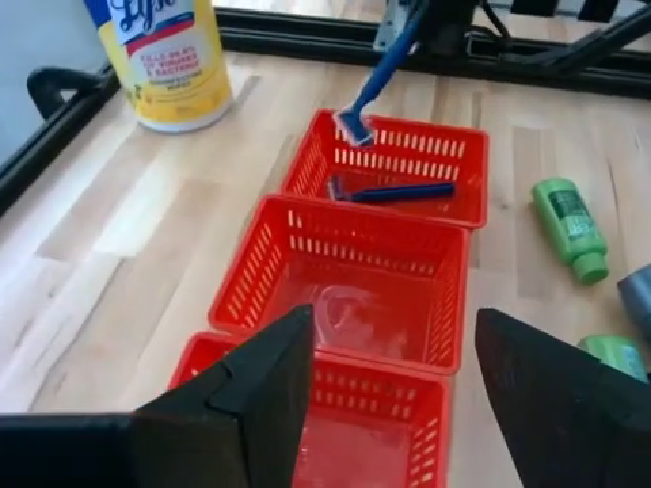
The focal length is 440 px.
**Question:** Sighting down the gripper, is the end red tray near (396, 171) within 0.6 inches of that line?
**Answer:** no

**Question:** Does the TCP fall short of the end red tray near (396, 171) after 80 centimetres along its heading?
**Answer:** no

